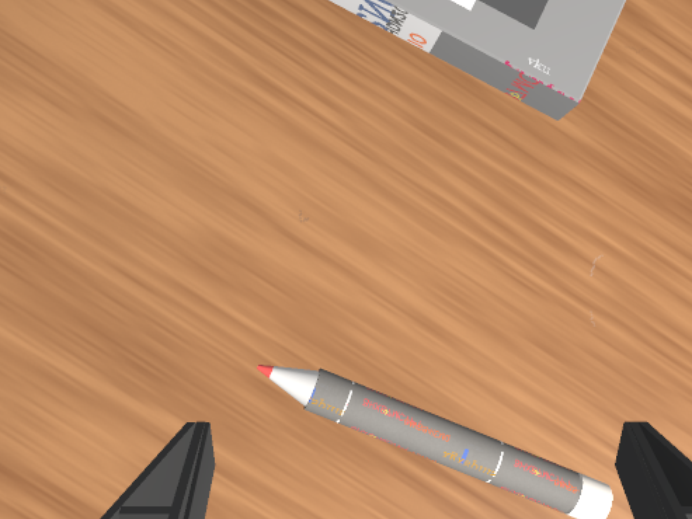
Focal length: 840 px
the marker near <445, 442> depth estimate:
0.267 m.
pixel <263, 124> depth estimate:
0.289 m.
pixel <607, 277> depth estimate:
0.297 m.
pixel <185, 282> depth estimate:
0.278 m.
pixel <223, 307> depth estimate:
0.278 m.
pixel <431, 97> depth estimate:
0.299 m.
